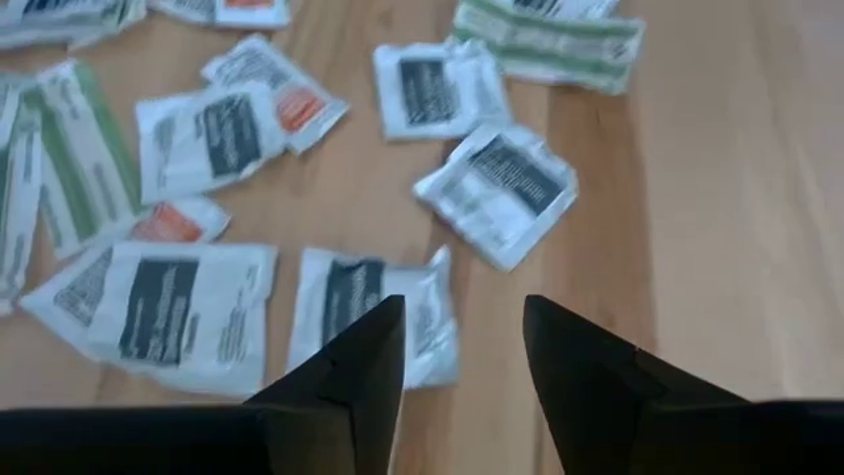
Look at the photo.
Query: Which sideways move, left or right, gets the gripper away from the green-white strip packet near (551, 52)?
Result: left
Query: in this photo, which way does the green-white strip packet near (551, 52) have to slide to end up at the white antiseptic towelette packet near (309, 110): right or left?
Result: left
